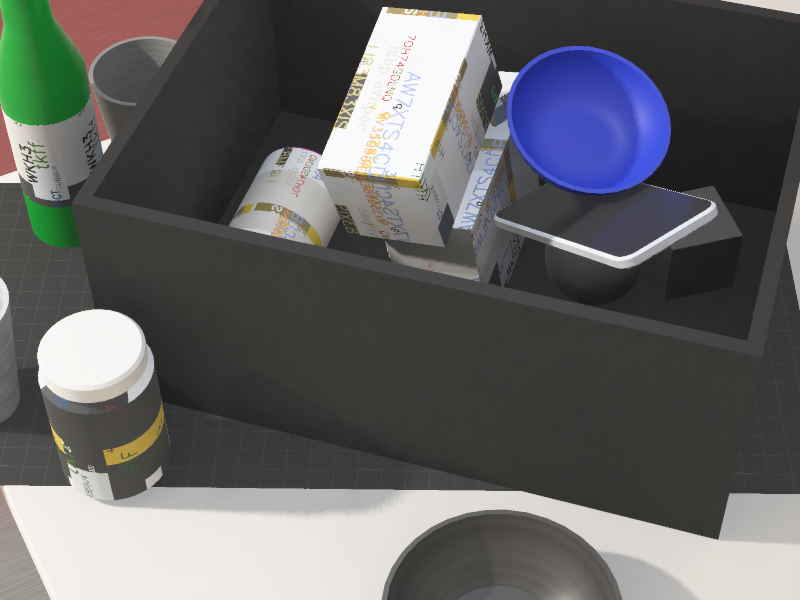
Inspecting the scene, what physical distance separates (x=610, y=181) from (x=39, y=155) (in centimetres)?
38.2

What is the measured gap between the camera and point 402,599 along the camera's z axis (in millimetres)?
913

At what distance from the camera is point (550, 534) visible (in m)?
0.93

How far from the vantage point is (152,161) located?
100.7 centimetres

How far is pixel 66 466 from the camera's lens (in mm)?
977

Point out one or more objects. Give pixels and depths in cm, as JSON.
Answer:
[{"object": "bowl", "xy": [588, 120], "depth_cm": 103.8}, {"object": "phone", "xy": [608, 221], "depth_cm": 96.9}]

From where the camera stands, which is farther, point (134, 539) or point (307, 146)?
point (307, 146)

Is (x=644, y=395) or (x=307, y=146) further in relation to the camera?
(x=307, y=146)

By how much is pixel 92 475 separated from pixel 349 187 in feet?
0.77

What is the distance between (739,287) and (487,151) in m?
0.20

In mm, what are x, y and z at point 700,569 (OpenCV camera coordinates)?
(179, 161, 953)

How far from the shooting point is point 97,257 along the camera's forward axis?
0.95 m

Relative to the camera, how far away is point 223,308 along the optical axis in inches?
37.51

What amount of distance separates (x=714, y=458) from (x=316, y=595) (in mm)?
246

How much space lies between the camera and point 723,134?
1.12 metres

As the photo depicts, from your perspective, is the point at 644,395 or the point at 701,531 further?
the point at 701,531

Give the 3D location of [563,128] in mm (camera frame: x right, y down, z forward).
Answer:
(106, -111, 1033)

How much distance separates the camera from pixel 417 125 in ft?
3.15
